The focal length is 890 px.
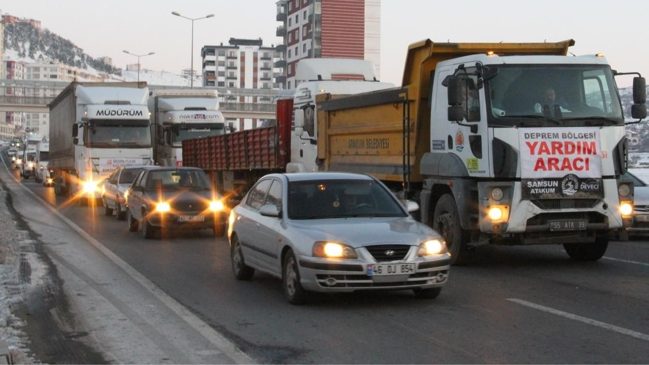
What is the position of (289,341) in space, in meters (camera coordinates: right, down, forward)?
(-0.29, 1.31, 7.35)

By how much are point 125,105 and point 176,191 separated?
12676mm

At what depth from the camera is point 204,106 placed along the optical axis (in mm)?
33906

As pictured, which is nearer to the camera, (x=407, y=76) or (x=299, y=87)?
(x=407, y=76)

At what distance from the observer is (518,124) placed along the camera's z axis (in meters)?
11.7

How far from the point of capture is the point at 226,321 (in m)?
8.30

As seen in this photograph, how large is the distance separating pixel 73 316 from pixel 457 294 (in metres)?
4.13

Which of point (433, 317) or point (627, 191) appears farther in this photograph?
point (627, 191)

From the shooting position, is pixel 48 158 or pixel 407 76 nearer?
pixel 407 76

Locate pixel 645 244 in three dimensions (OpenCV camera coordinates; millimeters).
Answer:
(5962, 1155, 16547)

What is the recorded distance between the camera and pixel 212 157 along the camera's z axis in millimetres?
29656

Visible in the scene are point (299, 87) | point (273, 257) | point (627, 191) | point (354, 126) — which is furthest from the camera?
point (299, 87)

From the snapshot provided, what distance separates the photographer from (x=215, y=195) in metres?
18.6

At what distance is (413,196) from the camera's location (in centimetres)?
1412

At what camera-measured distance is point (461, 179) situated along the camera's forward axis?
40.6 ft

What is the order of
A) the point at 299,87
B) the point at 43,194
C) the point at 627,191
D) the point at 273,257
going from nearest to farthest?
the point at 273,257, the point at 627,191, the point at 299,87, the point at 43,194

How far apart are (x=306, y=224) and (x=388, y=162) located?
5.45 m

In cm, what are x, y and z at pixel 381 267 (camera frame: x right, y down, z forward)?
(55, 83, 873)

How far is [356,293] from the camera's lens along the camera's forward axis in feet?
32.8

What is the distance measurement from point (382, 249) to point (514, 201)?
3.53 m

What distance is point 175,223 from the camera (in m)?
17.7

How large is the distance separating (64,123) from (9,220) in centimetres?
1406

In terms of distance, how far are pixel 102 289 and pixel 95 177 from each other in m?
20.1
